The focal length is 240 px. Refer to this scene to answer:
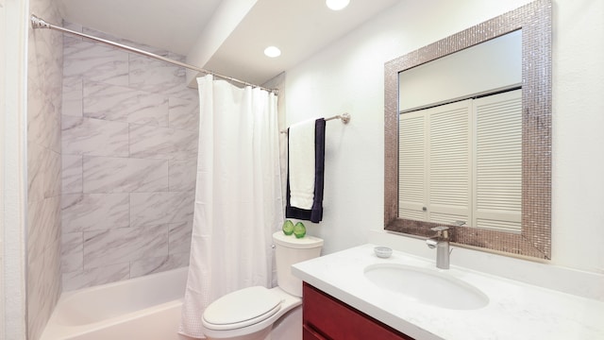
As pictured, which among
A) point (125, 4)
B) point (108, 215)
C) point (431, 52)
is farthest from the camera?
point (108, 215)

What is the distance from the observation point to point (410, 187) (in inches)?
48.1

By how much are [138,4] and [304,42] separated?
1.22 meters

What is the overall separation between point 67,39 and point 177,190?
57.0 inches

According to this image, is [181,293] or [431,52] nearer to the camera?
[431,52]

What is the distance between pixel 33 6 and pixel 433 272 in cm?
223

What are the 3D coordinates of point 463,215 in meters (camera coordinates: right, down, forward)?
(0.68, 0.19, 1.03)

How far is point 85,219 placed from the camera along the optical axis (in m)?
1.96

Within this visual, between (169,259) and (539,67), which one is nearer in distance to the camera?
(539,67)

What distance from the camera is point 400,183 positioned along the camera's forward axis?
125 centimetres

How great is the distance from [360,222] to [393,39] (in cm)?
103

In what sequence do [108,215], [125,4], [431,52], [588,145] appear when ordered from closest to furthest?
[588,145] → [431,52] → [125,4] → [108,215]

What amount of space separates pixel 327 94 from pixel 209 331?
5.07 ft

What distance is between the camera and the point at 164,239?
7.59ft

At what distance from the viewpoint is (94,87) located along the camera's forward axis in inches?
78.9

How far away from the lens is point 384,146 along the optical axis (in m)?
1.31

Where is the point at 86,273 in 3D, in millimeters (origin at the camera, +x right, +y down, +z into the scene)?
(-1725, 827, 1952)

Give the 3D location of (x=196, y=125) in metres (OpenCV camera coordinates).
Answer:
(-1.09, -0.46, 2.53)

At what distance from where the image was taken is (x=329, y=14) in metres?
1.37

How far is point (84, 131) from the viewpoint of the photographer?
1962 millimetres

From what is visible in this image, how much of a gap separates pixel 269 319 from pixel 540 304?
3.77 feet

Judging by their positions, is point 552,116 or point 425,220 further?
point 425,220

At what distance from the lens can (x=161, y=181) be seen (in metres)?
2.31
